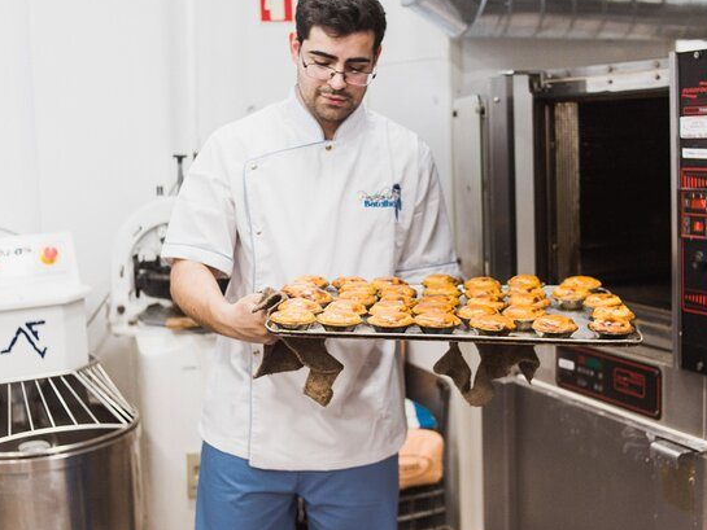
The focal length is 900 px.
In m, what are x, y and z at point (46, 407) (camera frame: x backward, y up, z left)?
(-2.57, -0.40, 0.87)

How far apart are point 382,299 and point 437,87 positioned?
5.22 ft

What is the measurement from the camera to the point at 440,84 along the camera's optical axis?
311 cm

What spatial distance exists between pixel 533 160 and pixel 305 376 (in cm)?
82

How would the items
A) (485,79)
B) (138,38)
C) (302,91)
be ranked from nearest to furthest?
(302,91) → (485,79) → (138,38)

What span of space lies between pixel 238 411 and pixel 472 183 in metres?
1.10

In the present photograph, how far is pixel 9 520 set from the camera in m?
2.36

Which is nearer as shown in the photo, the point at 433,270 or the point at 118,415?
the point at 433,270

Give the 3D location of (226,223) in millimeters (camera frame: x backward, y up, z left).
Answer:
(-1875, 86, 263)

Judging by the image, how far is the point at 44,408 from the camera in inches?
107

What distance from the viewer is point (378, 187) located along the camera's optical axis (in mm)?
1942

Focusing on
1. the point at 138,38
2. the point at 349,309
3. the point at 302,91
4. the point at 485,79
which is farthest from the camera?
the point at 138,38

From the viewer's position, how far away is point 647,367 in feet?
6.28

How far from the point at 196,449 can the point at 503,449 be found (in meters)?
0.98

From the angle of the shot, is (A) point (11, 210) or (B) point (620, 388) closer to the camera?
(B) point (620, 388)

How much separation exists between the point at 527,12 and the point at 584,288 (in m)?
1.38

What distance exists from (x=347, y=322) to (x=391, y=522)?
0.64 m

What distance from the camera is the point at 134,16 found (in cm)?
330

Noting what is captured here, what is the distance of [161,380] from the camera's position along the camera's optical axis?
2.75 m

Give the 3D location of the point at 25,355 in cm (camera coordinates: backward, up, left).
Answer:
(-246, -24, 88)

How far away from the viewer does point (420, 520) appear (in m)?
3.11

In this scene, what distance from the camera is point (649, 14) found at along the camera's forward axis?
2998 mm
